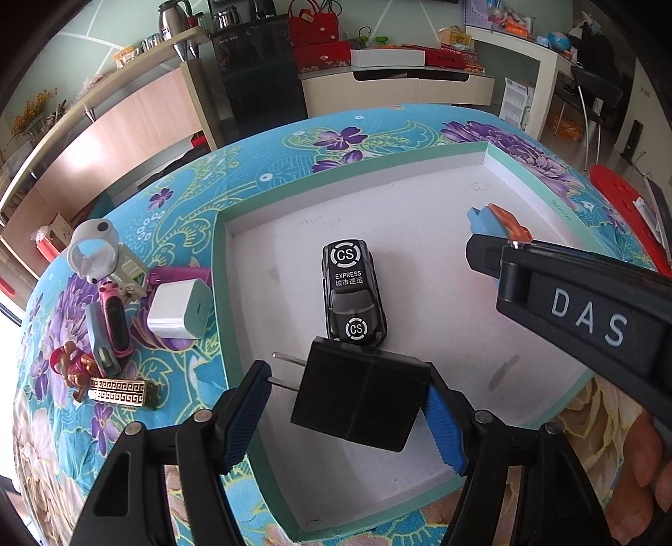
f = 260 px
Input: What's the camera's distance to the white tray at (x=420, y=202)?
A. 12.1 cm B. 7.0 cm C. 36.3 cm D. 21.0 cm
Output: D
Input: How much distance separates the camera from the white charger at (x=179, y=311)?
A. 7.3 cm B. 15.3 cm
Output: B
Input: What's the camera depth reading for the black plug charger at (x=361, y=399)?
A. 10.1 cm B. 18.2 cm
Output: A
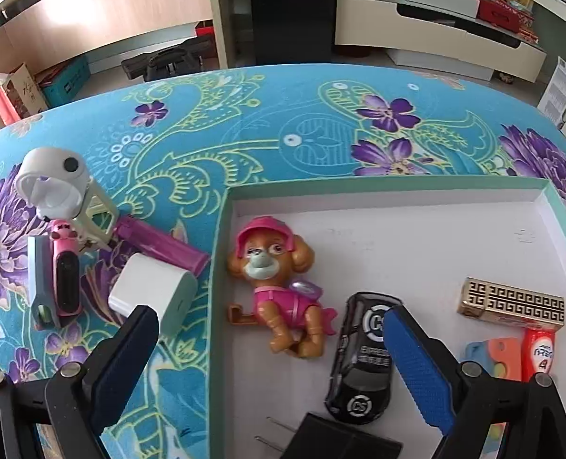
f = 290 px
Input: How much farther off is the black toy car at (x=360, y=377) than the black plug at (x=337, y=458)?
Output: 2.5 cm
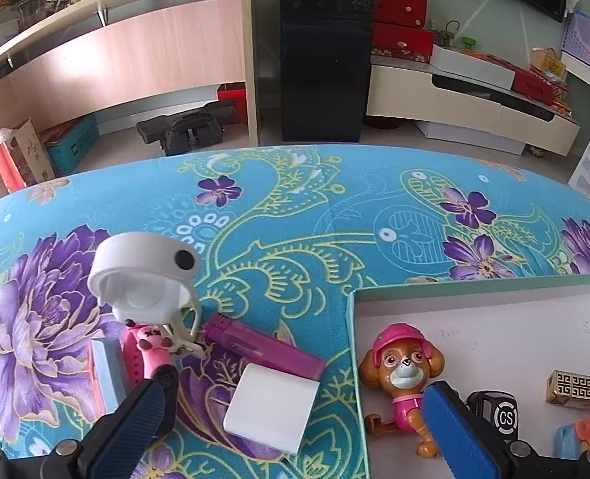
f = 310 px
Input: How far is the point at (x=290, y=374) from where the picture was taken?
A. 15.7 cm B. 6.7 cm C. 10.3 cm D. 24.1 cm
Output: A
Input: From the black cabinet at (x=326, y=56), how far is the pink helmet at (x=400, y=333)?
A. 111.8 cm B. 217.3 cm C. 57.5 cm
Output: A
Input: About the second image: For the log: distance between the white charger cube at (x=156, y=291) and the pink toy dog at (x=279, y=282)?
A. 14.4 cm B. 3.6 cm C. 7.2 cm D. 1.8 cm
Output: C
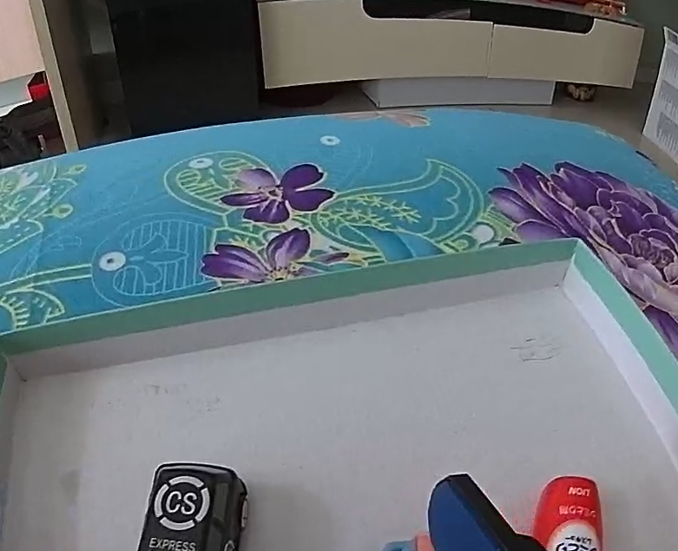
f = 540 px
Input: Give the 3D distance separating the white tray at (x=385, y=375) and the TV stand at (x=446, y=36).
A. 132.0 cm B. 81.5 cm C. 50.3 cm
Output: A
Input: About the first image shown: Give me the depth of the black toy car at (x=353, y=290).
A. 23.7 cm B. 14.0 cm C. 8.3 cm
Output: B
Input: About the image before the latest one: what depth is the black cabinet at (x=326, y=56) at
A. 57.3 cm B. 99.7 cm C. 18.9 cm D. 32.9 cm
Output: B
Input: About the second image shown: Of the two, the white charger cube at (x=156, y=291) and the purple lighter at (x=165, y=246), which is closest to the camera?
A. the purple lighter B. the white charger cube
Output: B
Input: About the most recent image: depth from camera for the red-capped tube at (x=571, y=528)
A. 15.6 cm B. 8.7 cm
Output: A
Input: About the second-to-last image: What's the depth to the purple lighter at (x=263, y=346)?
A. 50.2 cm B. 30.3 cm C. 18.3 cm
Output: C
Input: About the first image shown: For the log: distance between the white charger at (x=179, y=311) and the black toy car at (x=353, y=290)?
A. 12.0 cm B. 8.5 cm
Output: A
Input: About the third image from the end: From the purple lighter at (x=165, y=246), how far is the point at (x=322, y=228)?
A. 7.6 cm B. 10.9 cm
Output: B
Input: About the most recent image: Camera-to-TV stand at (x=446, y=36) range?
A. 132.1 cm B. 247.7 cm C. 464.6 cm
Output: A
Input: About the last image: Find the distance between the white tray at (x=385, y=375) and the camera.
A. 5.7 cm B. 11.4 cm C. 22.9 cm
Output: C
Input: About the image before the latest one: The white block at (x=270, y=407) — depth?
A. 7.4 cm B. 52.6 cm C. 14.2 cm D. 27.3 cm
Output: C
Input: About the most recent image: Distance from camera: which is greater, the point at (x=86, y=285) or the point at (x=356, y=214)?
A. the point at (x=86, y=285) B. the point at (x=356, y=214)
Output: B
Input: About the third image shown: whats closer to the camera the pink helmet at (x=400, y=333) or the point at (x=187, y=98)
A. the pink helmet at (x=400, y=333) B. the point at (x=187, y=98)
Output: A
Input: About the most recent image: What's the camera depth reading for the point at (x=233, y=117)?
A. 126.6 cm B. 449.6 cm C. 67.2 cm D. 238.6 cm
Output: A
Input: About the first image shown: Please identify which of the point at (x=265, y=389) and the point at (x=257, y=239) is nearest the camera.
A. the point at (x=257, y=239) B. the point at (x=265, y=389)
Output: B
